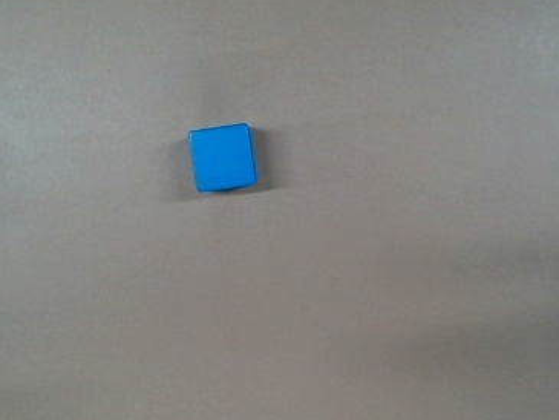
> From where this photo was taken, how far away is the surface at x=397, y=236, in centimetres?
54.0 cm
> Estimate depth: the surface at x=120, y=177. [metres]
0.537 m
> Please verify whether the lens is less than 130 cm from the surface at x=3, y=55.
yes
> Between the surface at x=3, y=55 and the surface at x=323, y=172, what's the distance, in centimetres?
29.9 cm
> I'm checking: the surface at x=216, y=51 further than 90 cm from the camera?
no
